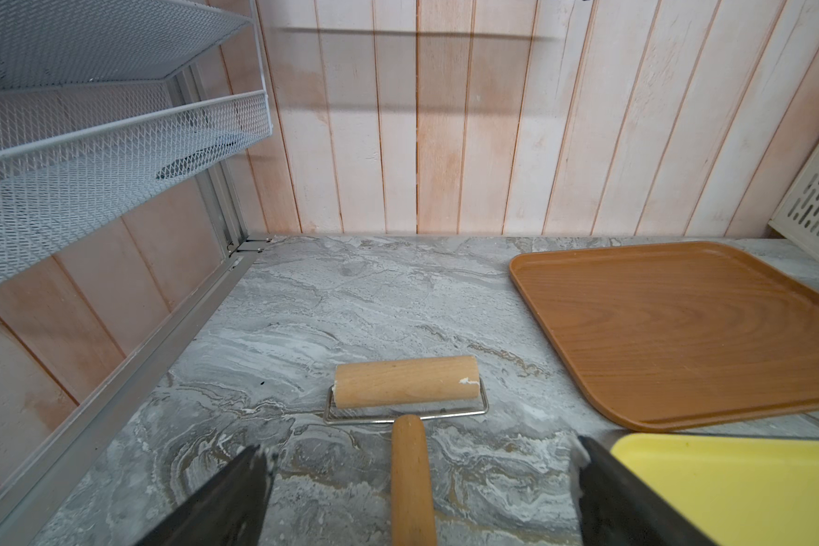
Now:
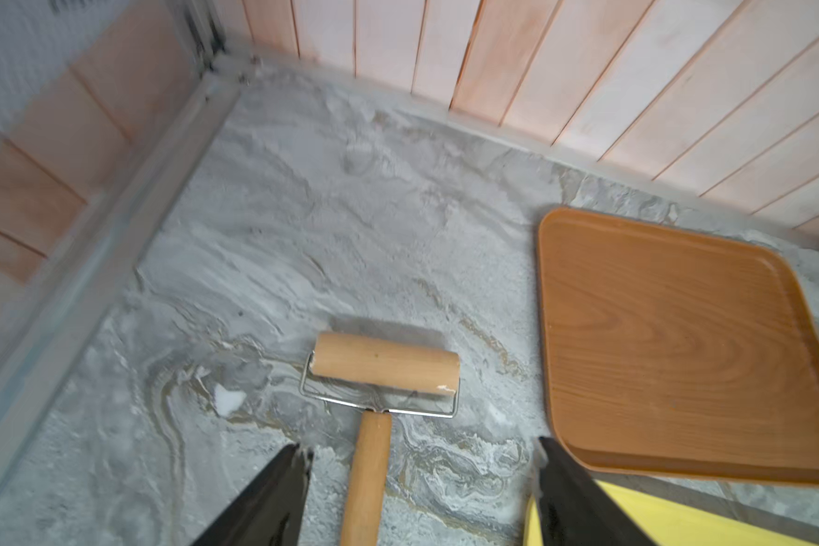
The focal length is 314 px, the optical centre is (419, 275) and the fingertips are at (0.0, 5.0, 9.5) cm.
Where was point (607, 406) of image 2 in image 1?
[643, 378]
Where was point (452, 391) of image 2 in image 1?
[476, 383]
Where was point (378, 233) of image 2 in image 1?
[379, 304]
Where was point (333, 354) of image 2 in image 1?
[352, 373]
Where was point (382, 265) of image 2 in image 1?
[386, 323]
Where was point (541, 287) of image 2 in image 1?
[532, 307]
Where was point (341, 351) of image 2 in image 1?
[360, 369]
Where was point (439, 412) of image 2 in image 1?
[471, 410]
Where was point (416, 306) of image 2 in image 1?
[424, 344]
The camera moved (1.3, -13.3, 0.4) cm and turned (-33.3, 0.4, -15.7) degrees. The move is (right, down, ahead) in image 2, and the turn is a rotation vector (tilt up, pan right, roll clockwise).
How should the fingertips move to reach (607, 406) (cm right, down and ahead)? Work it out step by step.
In image 1: (643, 378)
Lens distortion: small
With the camera's turn undone = (643, 378) rotated by (33.3, -0.4, 15.7) degrees = (616, 246)
Shift in y = 246 - 406 = -160 px
Pixels from centre = 246 - 275 = -29 px
Depth = (focal length * move down - pixels from centre * move ahead) / shift = (314 * (-13.3) - (-29) * 0.4) / (-160) = (-4176.2 - (-11.6)) / (-160) = -4164.6 / (-160) = 26.0 cm
Right of the camera ~ 15.6 cm
Down from the camera ~ 10.2 cm
Offset = (right, down, depth) - fingertips = (15.6, 10.2, 26.0) - (0.0, 5.0, 9.5) = (15.6, 5.2, 16.5) cm
Between the fingers? no
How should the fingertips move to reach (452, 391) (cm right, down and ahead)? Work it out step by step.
In image 1: (476, 383)
Lens distortion: small
With the camera's turn undone = (476, 383) rotated by (33.3, -0.4, 15.7) degrees = (466, 208)
Shift in y = 208 - 391 = -183 px
Pixels from centre = 208 - 275 = -67 px
Depth = (focal length * move down - pixels from centre * move ahead) / shift = (314 * (-13.3) - (-67) * 0.4) / (-183) = (-4176.2 - (-26.8)) / (-183) = -4149.4 / (-183) = 22.7 cm
Right of the camera ~ 2.4 cm
Down from the camera ~ 7.9 cm
Offset = (right, down, depth) - fingertips = (2.4, 7.9, 22.7) - (0.0, 5.0, 9.5) = (2.4, 2.9, 13.2) cm
Between the fingers? no
